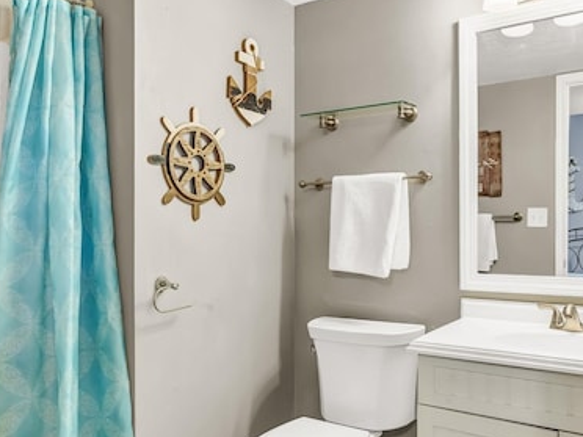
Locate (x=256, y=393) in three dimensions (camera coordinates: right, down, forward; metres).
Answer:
(-0.15, 0.74, 2.18)

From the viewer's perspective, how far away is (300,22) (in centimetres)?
243

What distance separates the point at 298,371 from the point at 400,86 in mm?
1324

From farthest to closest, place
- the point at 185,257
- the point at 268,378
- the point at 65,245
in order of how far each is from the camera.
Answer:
the point at 268,378 → the point at 185,257 → the point at 65,245

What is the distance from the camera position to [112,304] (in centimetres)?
170

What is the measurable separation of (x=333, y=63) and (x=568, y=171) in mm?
1075

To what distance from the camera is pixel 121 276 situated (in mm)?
1760

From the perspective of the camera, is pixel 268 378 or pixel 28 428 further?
pixel 268 378

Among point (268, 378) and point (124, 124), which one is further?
point (268, 378)

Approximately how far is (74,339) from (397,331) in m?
1.08

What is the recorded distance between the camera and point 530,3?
1848 mm

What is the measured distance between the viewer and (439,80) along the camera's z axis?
203 centimetres

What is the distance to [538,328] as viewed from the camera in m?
1.75

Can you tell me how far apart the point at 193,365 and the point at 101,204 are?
0.66 m

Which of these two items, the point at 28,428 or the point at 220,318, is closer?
the point at 28,428

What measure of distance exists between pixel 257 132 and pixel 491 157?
0.94 meters

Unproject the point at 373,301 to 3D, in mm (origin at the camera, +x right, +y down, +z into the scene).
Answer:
(346, 348, 2151)

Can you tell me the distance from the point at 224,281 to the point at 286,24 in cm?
118

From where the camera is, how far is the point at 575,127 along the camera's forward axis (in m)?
1.76

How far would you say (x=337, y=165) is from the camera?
228cm

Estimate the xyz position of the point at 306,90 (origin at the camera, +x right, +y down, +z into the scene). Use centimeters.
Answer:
(7, -57, 240)

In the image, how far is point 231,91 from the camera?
6.89 feet

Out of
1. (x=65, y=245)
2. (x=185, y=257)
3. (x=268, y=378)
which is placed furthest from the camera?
(x=268, y=378)
